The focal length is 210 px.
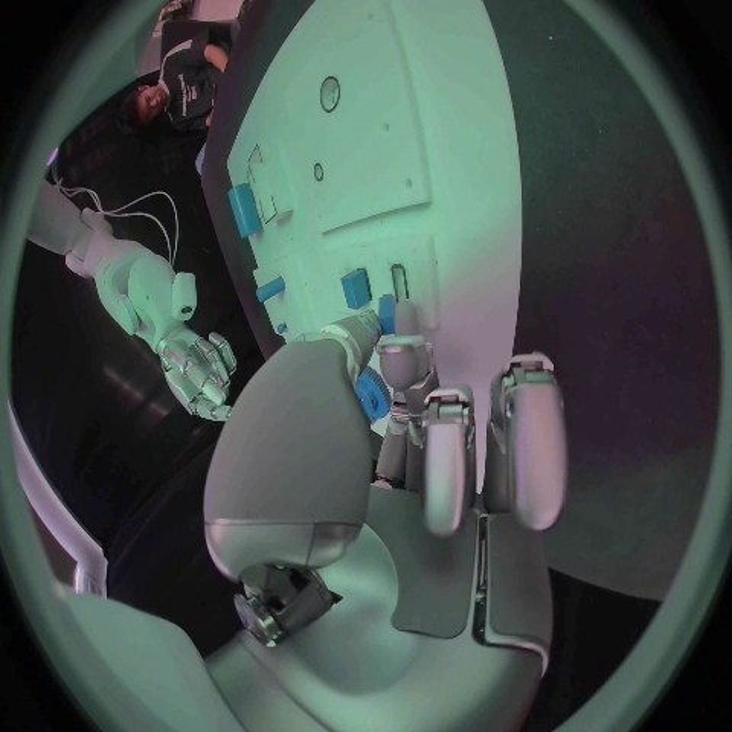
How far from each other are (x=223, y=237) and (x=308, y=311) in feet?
1.160

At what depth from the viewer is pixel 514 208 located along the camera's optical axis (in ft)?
0.264

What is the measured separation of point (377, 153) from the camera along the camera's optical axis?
0.105m

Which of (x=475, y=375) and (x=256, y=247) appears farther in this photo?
(x=256, y=247)

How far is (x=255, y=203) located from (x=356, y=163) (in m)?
0.196

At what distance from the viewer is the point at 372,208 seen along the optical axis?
12.8cm

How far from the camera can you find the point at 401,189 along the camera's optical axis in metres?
0.110

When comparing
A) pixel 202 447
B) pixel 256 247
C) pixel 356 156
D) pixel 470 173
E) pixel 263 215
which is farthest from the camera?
pixel 202 447

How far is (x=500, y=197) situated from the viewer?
3.23 inches

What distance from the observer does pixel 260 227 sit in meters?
0.241

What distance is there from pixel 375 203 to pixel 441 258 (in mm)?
54

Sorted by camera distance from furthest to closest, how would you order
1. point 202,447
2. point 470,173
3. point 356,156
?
point 202,447
point 356,156
point 470,173

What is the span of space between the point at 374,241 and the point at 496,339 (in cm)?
10.2

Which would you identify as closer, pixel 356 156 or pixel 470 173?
pixel 470 173

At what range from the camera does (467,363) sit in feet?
0.461

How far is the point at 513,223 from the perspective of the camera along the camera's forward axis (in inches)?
3.35

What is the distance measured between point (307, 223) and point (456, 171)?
14.4 centimetres

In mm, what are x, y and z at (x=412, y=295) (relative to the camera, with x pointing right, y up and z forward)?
(30, 40, 140)

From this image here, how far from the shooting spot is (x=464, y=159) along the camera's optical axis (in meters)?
0.083

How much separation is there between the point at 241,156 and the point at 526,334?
359 millimetres

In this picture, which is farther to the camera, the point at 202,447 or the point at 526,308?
the point at 202,447

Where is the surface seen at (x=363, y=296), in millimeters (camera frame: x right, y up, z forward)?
(-4, 44, 159)

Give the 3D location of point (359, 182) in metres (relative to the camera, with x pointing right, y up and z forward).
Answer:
(-0.007, 0.103, 0.124)
